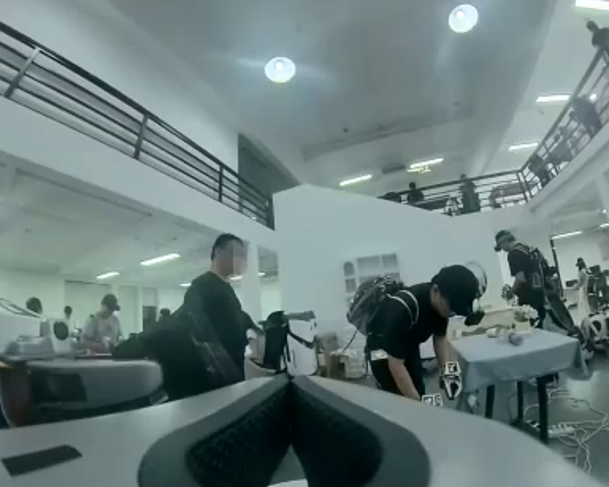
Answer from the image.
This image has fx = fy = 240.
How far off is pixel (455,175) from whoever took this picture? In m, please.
8.383m.
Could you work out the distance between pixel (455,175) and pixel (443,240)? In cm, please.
601.3cm.
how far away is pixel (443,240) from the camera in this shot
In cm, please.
410.0cm.
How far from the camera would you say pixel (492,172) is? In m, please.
7.425m.
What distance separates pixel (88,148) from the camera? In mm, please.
1958mm.
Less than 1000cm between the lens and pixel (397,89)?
Yes.
